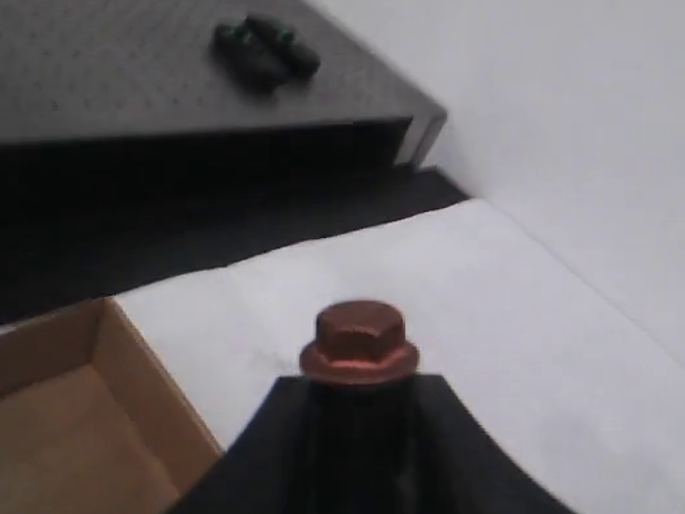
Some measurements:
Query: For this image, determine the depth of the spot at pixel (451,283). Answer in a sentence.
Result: The distance from the camera to the spot at pixel (451,283) is 62.9 centimeters.
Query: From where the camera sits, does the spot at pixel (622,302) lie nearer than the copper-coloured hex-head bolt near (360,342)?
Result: No.
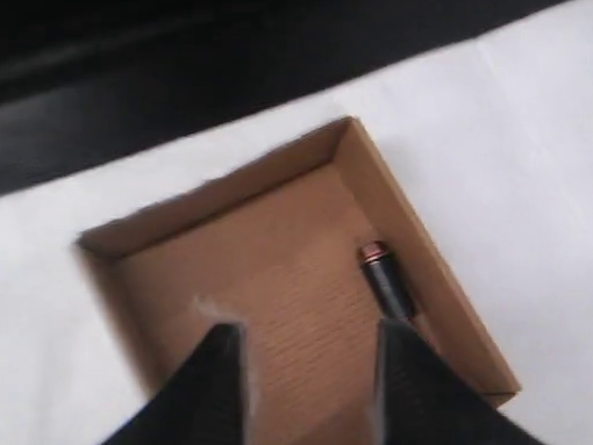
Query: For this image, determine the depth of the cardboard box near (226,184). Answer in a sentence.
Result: The distance from the camera to the cardboard box near (226,184) is 29.6 centimeters.
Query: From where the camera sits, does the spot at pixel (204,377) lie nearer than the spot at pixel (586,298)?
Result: Yes.
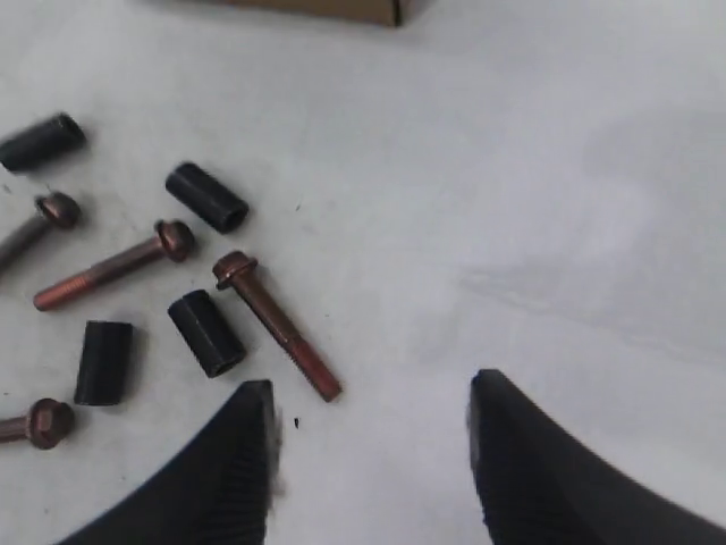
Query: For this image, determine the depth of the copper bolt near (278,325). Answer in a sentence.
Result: The distance from the camera to the copper bolt near (278,325) is 22.9 centimeters.
